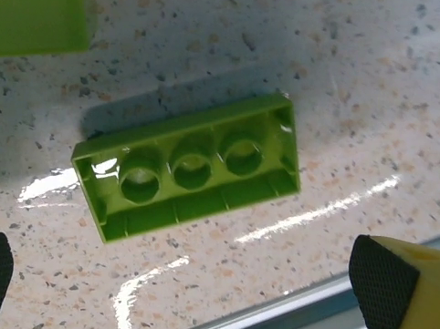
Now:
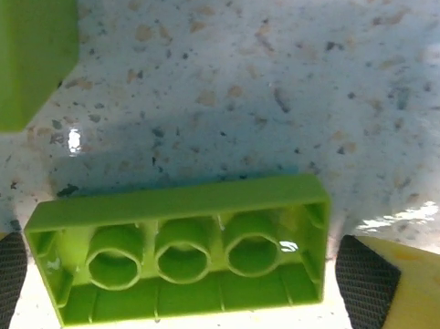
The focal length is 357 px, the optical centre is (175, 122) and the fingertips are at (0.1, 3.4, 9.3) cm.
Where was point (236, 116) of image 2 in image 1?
[217, 57]
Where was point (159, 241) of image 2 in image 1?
[173, 159]
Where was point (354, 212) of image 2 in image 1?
[315, 125]
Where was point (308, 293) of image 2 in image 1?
[288, 185]
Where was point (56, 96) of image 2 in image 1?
[82, 57]
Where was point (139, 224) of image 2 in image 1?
[157, 141]
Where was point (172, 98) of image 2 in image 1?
[168, 49]
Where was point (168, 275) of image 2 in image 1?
[182, 186]
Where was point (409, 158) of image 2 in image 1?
[346, 76]
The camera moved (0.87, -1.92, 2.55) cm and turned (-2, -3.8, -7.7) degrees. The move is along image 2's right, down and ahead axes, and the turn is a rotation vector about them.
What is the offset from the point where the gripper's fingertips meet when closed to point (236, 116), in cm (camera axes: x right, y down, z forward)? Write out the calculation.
Same point in image 1: (217, 57)
Lens distortion: small
Corrected for the turn = (217, 57) rotated by (2, 3.8, 7.7) degrees = (251, 51)
Shift in y = 51 − 116 = -65 px
Pixels from centre = 51 − 122 = -71 px
Depth = (focal length × move down − pixels from centre × move ahead) / shift = (357 × (-1.92) − (-71) × 2.55) / (-65) = (-685.44 − (-181.05)) / (-65) = -504.39 / (-65) = 7.8 cm
Right of the camera = (x − centre x) × depth / focal length = (236 − 175) × 7.8 / 357 = 1.3 cm
Down from the camera = (y − centre y) × depth / focal length = (116 − 122) × 7.8 / 357 = -0.1 cm
Offset = (right, down, depth) − fingertips = (1.3, -0.1, 7.8) − (0.1, 3.4, 9.3) = (1.2, -3.5, -1.5) cm
Would the fingertips close on that exact spot? no
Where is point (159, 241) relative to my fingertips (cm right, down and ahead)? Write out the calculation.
Same point in image 1: (173, 159)
Lens distortion: small
Corrected for the turn = (173, 159) rotated by (2, 3.8, 7.7) degrees = (193, 148)
Shift in y = 148 − 241 = -93 px
Pixels from centre = 148 − 122 = 26 px
Depth = (focal length × move down − pixels from centre × move ahead) / shift = (357 × (-1.92) − 26 × 2.55) / (-93) = (-685.44 − 66.3) / (-93) = -751.74 / (-93) = 8.1 cm
Right of the camera = (x − centre x) × depth / focal length = (159 − 175) × 8.1 / 357 = -0.4 cm
Down from the camera = (y − centre y) × depth / focal length = (241 − 122) × 8.1 / 357 = 2.7 cm
Offset = (right, down, depth) − fingertips = (-0.4, 2.7, 8.1) − (0.1, 3.4, 9.3) = (-0.5, -0.7, -1.2) cm
Would the fingertips close on that exact spot? maybe
